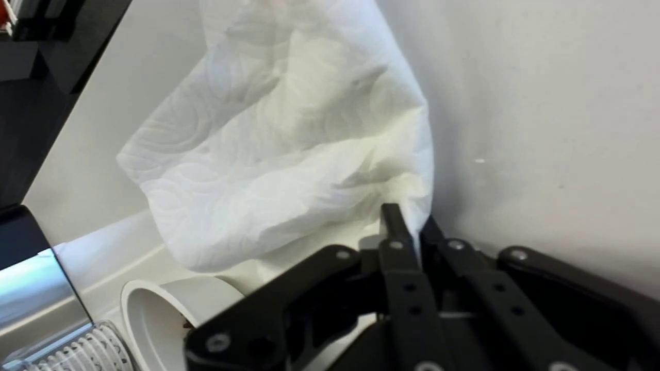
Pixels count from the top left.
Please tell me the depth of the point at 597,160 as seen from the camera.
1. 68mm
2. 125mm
2. 125mm
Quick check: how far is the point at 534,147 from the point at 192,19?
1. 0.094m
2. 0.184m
2. 0.184m
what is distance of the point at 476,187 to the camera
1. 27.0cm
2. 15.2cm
2. 15.2cm
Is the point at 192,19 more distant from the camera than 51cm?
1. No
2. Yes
1. No
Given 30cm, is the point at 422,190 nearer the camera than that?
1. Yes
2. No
1. Yes
